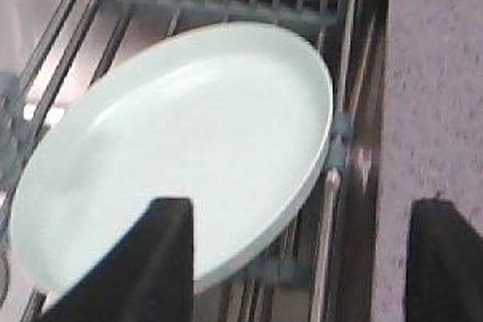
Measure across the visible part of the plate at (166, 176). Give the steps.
True size ≈ 18.0 cm
Opposite edges: (36, 281), (319, 54)
Size in pixels = √((319 - 36)² + (281 - 54)²) = 363 px
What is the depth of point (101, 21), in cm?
55.2
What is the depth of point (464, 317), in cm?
8.9
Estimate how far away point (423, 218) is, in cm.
11.0
